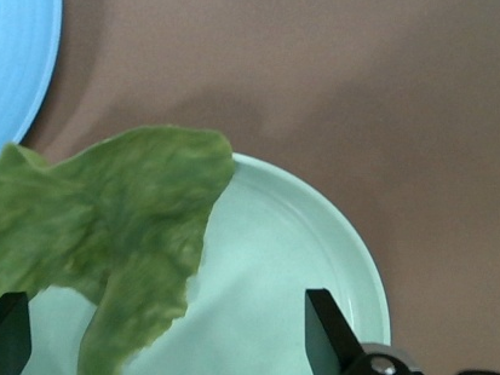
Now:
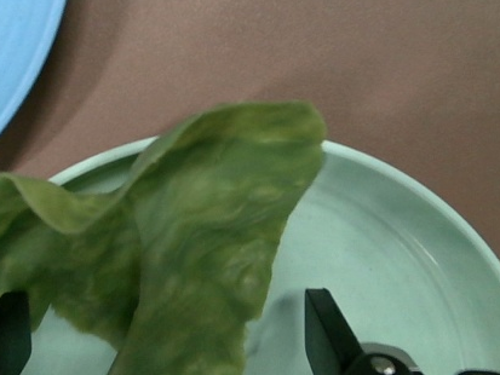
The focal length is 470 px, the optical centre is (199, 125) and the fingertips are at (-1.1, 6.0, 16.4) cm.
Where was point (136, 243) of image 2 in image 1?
[105, 230]
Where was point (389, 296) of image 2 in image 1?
[289, 256]
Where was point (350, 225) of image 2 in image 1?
[260, 207]
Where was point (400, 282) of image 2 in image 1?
[297, 247]
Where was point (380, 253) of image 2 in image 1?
[283, 227]
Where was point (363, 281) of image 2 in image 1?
[272, 246]
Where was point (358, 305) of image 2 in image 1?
[269, 263]
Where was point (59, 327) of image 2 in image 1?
[54, 289]
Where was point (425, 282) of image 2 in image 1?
[314, 246]
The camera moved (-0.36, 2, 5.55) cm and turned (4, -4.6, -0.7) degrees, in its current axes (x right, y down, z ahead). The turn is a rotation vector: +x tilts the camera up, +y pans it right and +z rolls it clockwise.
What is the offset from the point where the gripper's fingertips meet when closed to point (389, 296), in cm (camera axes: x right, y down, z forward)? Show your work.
Match in image 1: (289, 256)
Lens distortion: small
Corrected for the turn = (289, 256) rotated by (-4, 4.6, 0.7) degrees = (329, 296)
Shift in x = 329 - 389 = -60 px
Pixels from centre = 329 - 199 = 130 px
Depth = (focal length × move right - pixels from centre × move ahead) / shift = (470 × (-0.36) - 130 × 5.55) / (-60) = (-169.2 - 721.5) / (-60) = -890.7 / (-60) = 14.8 cm
Right of the camera = (x - centre x) × depth / focal length = (389 - 199) × 14.8 / 470 = 6.0 cm
Down from the camera = (y - centre y) × depth / focal length = (296 - 125) × 14.8 / 470 = 5.4 cm
From the fingertips = (right, down, depth) - fingertips = (6.0, 5.4, 14.8) - (-1.1, 6.0, 16.4) = (7.1, -0.6, -1.6) cm
Between the fingers? no
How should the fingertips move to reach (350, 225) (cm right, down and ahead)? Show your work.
Match in image 1: (260, 207)
Lens distortion: small
Corrected for the turn = (260, 207) rotated by (-4, 4.6, 0.7) degrees = (299, 244)
Shift in x = 299 - 350 = -51 px
Pixels from centre = 299 - 199 = 100 px
Depth = (focal length × move right - pixels from centre × move ahead) / shift = (470 × (-0.36) - 100 × 5.55) / (-51) = (-169.2 - 555) / (-51) = -724.2 / (-51) = 14.2 cm
Right of the camera = (x - centre x) × depth / focal length = (350 - 199) × 14.2 / 470 = 4.6 cm
Down from the camera = (y - centre y) × depth / focal length = (225 - 125) × 14.2 / 470 = 3.0 cm
From the fingertips = (right, down, depth) - fingertips = (4.6, 3.0, 14.2) - (-1.1, 6.0, 16.4) = (5.7, -3.0, -2.2) cm
Between the fingers? no
